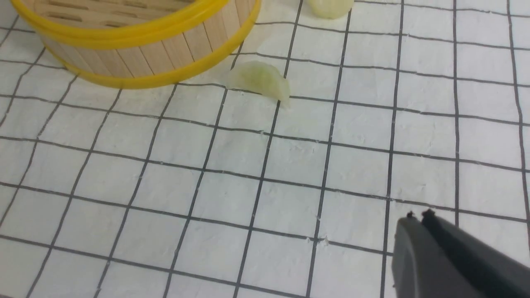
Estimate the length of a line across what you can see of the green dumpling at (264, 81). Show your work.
Actual span: about 6.1 cm
Opposite edges: (230, 70), (290, 90)
Span in pixels = sqrt((290 - 230)^2 + (90 - 70)^2) = 63 px
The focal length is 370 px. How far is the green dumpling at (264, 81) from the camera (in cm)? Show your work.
Distance from the camera = focal length * actual span / span in pixels = 370 * 6.1 / 63 = 35.8 cm
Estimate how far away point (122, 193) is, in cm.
30.9
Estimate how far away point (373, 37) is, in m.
0.364
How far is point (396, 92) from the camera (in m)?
0.332
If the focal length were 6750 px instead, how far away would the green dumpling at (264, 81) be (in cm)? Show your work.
Distance from the camera = focal length * actual span / span in pixels = 6750 * 6.1 / 63 = 653.6 cm
